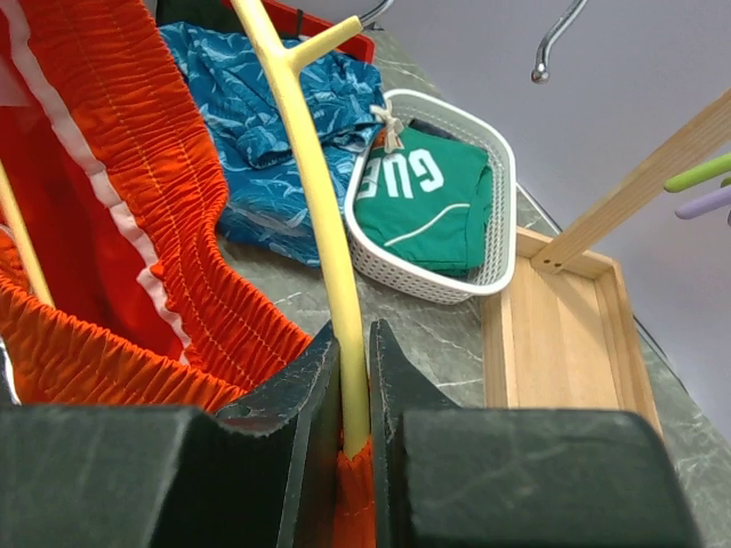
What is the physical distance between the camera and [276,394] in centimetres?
8.3

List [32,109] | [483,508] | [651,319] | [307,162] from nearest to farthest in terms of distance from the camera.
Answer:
[483,508]
[307,162]
[32,109]
[651,319]

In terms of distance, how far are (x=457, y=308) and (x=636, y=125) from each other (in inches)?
15.79

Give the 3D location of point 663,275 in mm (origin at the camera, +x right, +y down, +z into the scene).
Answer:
(470, 6, 724)

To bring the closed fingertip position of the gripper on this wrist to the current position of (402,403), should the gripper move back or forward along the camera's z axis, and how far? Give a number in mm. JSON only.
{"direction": "back", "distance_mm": 71}

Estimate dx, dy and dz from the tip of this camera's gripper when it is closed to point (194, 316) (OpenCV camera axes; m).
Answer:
(-0.072, 0.001, 0.042)

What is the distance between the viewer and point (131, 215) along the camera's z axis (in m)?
0.208

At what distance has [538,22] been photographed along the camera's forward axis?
2.422 feet

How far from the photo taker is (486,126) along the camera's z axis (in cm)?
74.9

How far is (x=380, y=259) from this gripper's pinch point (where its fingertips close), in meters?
0.386

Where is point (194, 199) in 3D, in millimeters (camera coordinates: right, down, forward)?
(-84, -34, 209)

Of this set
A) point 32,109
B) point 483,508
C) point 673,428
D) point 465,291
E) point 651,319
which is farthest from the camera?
point 651,319

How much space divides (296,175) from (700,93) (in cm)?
56.2

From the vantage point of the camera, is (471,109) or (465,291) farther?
(471,109)

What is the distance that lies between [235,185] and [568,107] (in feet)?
1.866

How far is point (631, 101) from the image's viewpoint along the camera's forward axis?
2.226 ft

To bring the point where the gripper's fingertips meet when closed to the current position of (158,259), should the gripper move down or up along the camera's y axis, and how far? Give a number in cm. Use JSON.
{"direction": "up", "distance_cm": 2.4}

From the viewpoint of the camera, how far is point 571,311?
2.326ft

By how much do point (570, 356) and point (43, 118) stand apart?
66.4cm

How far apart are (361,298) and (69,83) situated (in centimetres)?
43.0

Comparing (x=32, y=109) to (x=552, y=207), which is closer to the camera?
(x=32, y=109)

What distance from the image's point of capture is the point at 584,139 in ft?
2.467

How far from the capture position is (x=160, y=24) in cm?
63.6

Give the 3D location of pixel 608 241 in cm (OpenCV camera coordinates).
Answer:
(41.1, -5.3, 78.4)

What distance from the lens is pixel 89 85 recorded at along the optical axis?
19.8 cm

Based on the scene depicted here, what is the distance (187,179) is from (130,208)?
0.029 meters

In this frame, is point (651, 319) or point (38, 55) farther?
point (651, 319)
